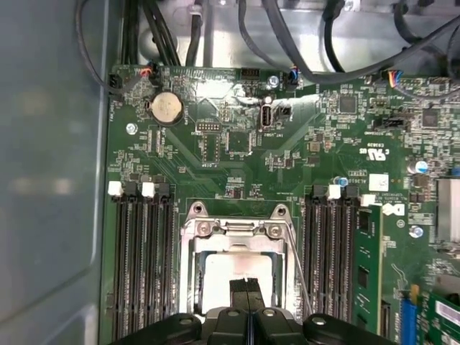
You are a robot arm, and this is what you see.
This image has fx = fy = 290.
How far apart, point to point, are the socket at (237, 251) and the round silver coin battery at (164, 108) in inches? A rough figure will do. Reply in plain English. Answer: Just about 4 in.
